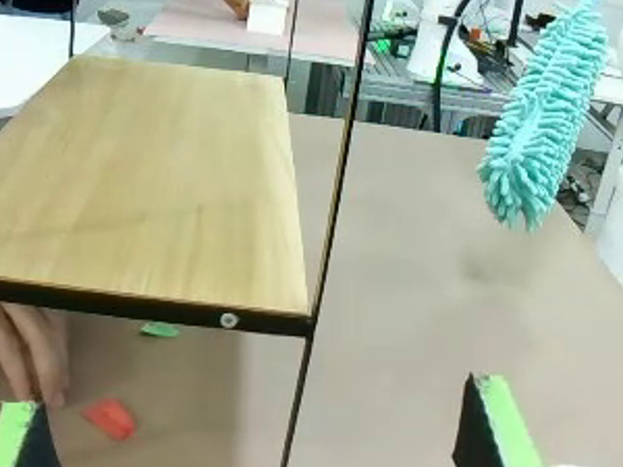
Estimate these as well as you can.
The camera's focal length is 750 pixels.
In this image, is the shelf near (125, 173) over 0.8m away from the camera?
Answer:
No.
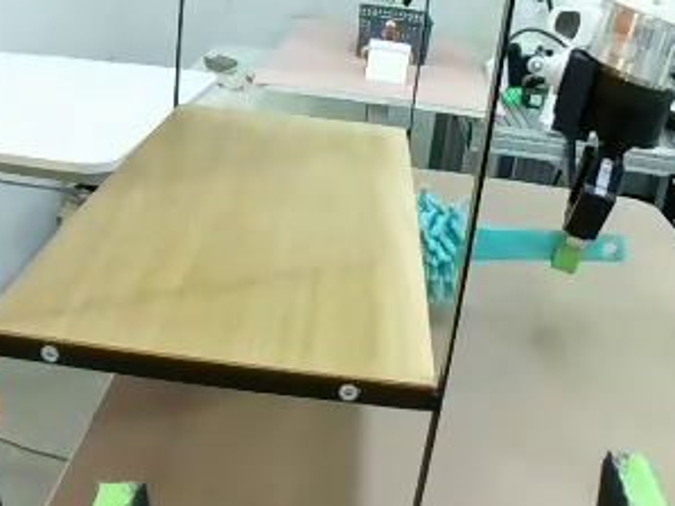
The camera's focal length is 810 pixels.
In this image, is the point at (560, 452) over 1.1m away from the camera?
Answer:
No.
